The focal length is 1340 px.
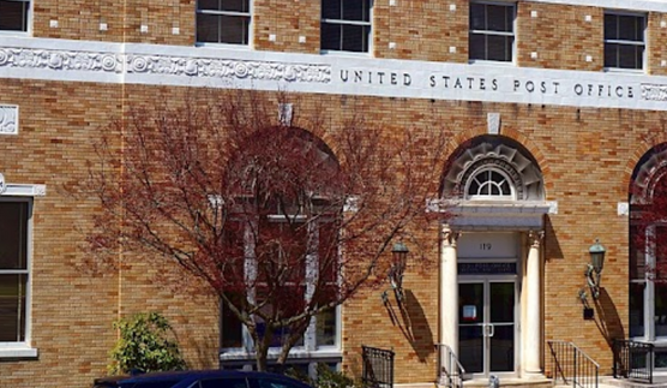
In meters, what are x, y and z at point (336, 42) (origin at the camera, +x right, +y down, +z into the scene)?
(0.06, -2.97, 26.31)

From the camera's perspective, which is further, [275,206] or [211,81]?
[211,81]

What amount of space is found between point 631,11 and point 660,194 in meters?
4.04

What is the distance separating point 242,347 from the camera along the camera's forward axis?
25.4 meters

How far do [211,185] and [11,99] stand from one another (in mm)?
5071

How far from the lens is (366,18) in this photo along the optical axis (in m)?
26.6

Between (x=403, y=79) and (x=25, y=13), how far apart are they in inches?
288

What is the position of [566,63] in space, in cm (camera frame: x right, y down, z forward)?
(487, -273, 2778)

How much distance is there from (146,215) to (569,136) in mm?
9929

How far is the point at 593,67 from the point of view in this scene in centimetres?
2801

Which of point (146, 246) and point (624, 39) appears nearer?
point (146, 246)

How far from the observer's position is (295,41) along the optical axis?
25.8m

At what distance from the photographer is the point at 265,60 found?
2548 centimetres

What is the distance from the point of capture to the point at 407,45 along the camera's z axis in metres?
26.6

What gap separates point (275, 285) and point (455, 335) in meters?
6.78

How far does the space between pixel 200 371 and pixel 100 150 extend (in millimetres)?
9059

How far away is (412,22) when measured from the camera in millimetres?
26675

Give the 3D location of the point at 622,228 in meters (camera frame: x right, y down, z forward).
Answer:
(6.07, 0.73, 28.03)

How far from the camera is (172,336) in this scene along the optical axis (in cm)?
2466

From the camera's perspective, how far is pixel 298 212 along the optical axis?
2116 cm

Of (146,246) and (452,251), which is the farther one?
(452,251)
